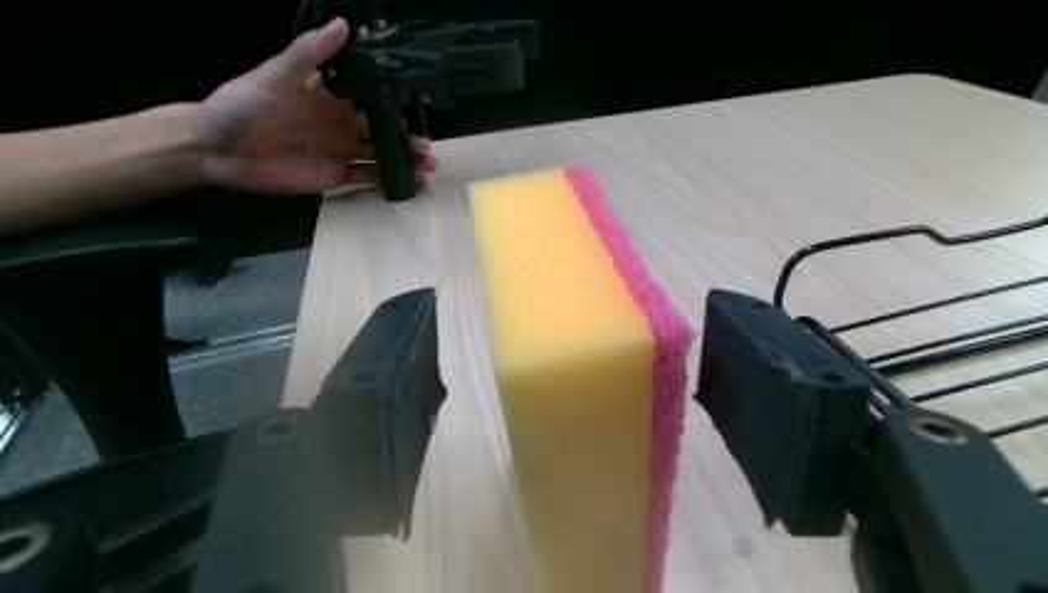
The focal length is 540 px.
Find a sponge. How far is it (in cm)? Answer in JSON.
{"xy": [591, 334], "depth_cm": 8.4}
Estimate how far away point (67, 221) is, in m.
0.350
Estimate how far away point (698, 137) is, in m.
0.443
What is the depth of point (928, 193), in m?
0.336
